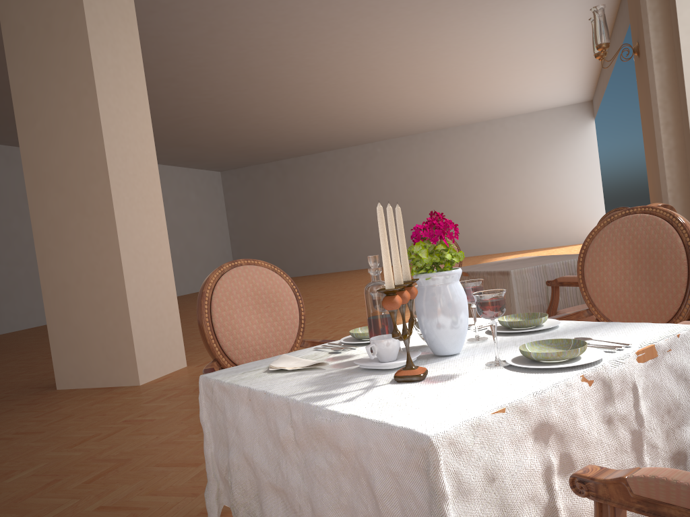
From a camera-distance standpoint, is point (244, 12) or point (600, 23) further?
point (244, 12)

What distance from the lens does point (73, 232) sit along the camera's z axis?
16.4 ft

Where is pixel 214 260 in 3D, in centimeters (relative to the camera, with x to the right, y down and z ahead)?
(-439, -17, 2013)

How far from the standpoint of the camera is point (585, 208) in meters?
17.2

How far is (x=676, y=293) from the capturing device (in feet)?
5.65

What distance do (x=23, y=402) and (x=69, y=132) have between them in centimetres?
223

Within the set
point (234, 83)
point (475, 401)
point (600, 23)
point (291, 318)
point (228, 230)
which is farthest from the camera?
point (228, 230)

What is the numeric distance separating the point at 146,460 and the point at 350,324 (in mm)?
4024

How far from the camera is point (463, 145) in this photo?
18207 millimetres

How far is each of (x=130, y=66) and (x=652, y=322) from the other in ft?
15.9

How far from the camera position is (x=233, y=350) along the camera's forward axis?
1.94m

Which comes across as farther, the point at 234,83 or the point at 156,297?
the point at 234,83

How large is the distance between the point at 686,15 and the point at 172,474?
12.2 feet

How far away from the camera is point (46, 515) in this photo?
2.43 metres

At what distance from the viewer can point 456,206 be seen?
18.4 m

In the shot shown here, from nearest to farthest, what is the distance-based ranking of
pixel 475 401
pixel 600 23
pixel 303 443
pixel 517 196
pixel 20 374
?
pixel 475 401 → pixel 303 443 → pixel 600 23 → pixel 20 374 → pixel 517 196

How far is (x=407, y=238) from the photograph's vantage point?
62.4 ft

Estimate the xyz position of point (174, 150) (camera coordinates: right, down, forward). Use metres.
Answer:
(-4.59, -3.10, 16.04)

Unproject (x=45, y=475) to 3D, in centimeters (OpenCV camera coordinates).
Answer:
(-147, 103, 293)

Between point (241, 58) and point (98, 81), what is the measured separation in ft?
15.9

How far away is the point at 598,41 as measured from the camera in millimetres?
3907

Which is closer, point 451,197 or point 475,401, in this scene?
point 475,401

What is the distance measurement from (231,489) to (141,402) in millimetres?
3284
